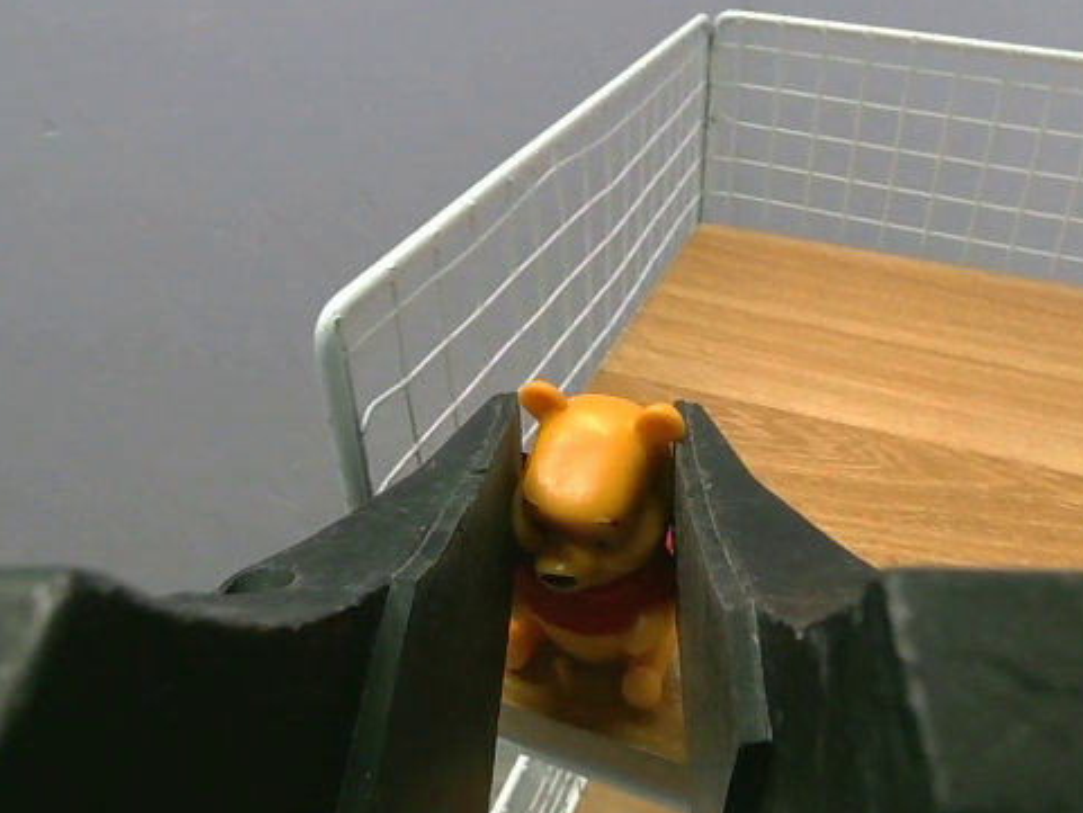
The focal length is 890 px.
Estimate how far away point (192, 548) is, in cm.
50.7
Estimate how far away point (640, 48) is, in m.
0.569
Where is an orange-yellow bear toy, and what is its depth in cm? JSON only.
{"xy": [593, 501], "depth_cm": 11.7}
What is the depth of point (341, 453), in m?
0.130
